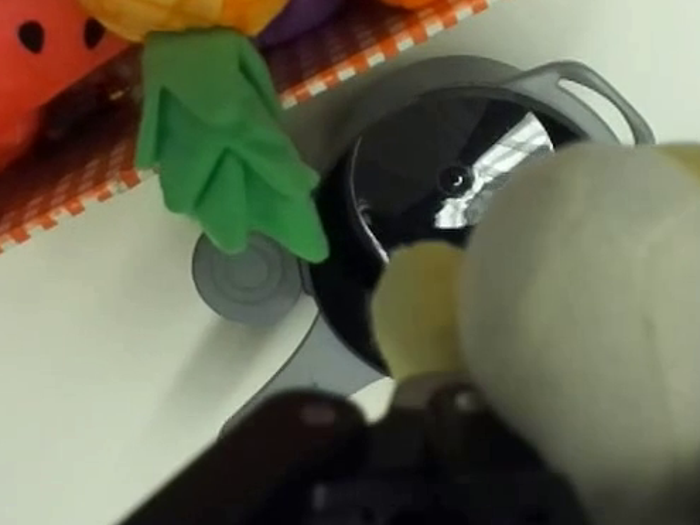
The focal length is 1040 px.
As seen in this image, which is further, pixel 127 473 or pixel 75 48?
pixel 127 473

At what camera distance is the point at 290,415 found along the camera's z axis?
4.83 inches

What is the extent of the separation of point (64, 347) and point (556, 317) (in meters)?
0.37

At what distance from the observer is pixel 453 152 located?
0.36m

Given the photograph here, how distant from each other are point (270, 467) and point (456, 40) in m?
0.34

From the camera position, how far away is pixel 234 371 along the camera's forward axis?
0.47 meters

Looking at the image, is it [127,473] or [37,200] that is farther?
[127,473]

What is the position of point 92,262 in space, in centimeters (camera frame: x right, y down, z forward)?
(-11.2, 0.0, 45.4)

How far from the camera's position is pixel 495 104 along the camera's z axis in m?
0.35

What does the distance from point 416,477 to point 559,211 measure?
39 mm

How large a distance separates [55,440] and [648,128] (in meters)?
0.30

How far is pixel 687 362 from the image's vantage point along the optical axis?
0.12 metres

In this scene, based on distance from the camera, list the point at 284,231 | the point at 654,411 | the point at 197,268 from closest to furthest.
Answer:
the point at 654,411
the point at 284,231
the point at 197,268

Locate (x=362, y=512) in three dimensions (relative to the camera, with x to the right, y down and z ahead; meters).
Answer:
(0.001, 0.029, 0.120)

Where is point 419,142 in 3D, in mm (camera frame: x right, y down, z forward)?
(24, -42, 364)

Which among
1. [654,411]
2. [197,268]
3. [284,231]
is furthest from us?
[197,268]

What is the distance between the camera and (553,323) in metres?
0.13

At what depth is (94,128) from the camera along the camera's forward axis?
1.338 feet

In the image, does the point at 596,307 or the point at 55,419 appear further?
the point at 55,419

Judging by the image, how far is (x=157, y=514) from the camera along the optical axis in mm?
106

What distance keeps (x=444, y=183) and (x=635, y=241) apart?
0.800 ft

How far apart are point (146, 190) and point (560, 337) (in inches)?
13.47

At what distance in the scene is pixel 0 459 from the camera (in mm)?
479
